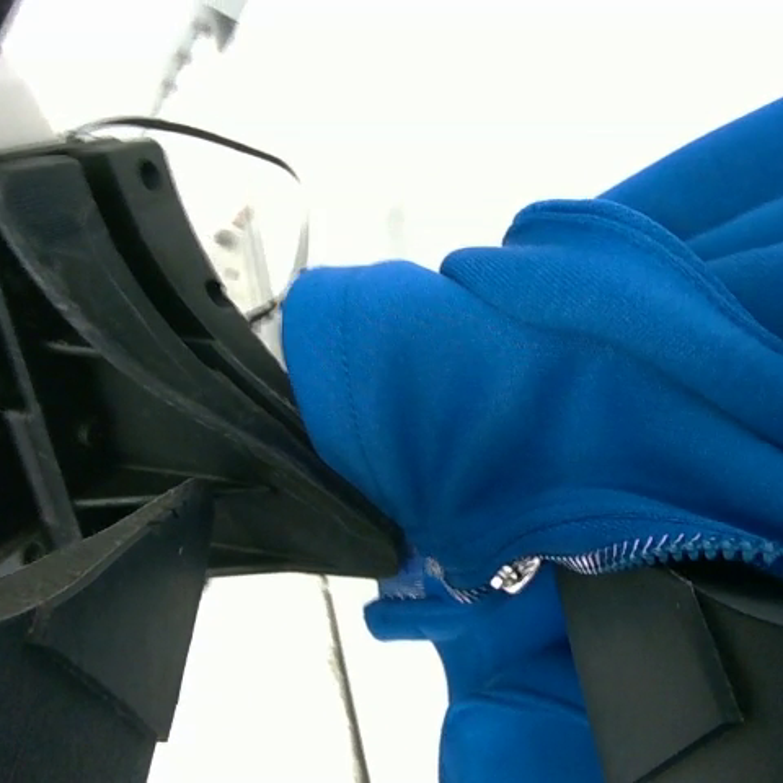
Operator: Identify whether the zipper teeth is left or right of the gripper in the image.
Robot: Right for the zipper teeth.
